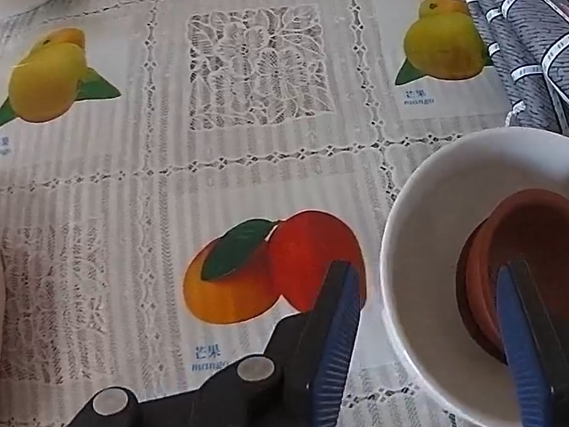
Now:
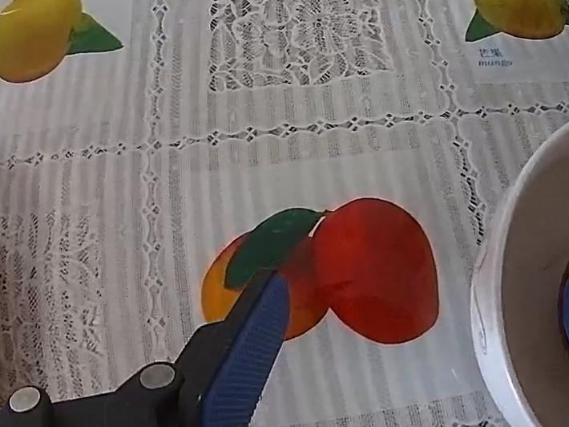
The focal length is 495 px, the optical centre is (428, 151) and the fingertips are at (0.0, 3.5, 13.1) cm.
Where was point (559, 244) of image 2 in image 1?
[449, 238]
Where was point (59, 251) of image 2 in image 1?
[72, 254]
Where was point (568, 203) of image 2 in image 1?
[455, 206]
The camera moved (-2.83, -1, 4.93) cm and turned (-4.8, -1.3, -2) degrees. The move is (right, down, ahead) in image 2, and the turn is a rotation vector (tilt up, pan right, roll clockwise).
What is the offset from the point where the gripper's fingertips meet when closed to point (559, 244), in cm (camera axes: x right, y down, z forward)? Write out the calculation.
Match in image 1: (449, 238)
Lens distortion: small
Corrected for the turn = (449, 238) rotated by (4.8, 1.3, 2) degrees = (458, 197)
Shift in x = 458 - 559 = -101 px
Pixels from centre = 458 - 428 = 30 px
Depth = (focal length * move right - pixels from centre * move ahead) / shift = (495 * (-2.83) - 30 * 4.93) / (-101) = (-1400.85 - 147.9) / (-101) = -1548.75 / (-101) = 15.3 cm
Right of the camera ~ 4.2 cm
Down from the camera ~ 3.0 cm
From the fingertips = (right, down, depth) - fingertips = (4.2, 3.0, 15.3) - (0.0, 3.5, 13.1) = (4.2, -0.5, 2.2) cm
Would closing now pinch that exact spot? no
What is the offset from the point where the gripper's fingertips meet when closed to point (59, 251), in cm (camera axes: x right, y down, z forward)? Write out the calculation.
Match in image 1: (72, 254)
Lens distortion: significant, but it mostly cancels in the depth
Corrected for the turn = (72, 254) rotated by (4.8, 1.3, 2) degrees = (91, 198)
Shift in y = 198 - 251 = -53 px
Pixels from centre = 198 - 151 = 47 px
Depth = (focal length * move down - pixels from centre * move ahead) / shift = (495 * (-1) - 47 * 4.93) / (-53) = (-495 - 231.71) / (-53) = -726.71 / (-53) = 13.7 cm
Right of the camera ~ -13.1 cm
Down from the camera ~ 3.6 cm
From the fingertips = (right, down, depth) - fingertips = (-13.1, 3.6, 13.7) - (0.0, 3.5, 13.1) = (-13.1, 0.1, 0.6) cm
Would closing now pinch that exact spot? no
